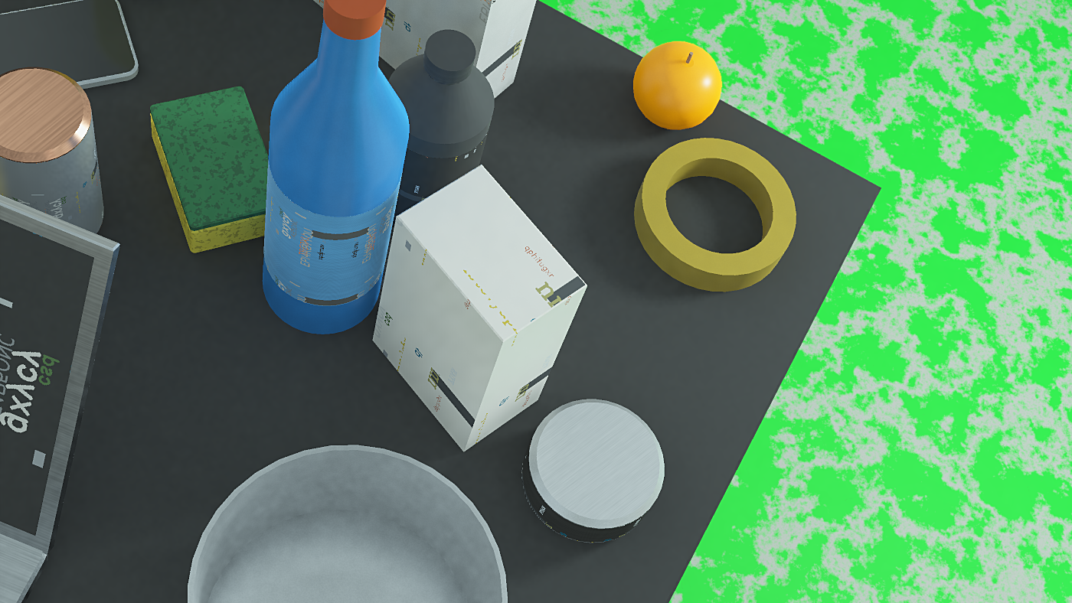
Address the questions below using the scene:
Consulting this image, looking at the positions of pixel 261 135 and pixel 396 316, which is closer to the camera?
pixel 396 316

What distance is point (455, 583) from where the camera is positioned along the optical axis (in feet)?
3.145

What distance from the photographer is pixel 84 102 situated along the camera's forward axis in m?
0.931

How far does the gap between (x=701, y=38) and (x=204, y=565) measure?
130.1 centimetres

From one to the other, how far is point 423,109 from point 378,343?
158 millimetres

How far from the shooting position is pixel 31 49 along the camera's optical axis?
107.3 centimetres

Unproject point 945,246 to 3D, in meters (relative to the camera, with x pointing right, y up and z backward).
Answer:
(0.497, 0.066, -1.939)

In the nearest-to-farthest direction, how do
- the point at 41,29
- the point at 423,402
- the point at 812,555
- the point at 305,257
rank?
the point at 305,257
the point at 423,402
the point at 41,29
the point at 812,555

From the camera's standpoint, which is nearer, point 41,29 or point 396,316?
point 396,316

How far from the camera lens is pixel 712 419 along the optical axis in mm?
1043

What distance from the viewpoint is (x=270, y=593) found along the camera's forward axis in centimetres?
93.6

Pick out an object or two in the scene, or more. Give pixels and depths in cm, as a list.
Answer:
- can (593, 470): 97.4 cm
- box (474, 306): 86.9 cm

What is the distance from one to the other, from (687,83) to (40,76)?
42.6 centimetres

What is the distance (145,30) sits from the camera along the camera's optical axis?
1.105 m

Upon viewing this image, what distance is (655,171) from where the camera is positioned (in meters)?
1.096

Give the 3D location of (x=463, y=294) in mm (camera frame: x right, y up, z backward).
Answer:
(-39, 4, -872)

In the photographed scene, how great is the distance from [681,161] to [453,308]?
0.276 m

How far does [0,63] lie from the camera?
106.3cm
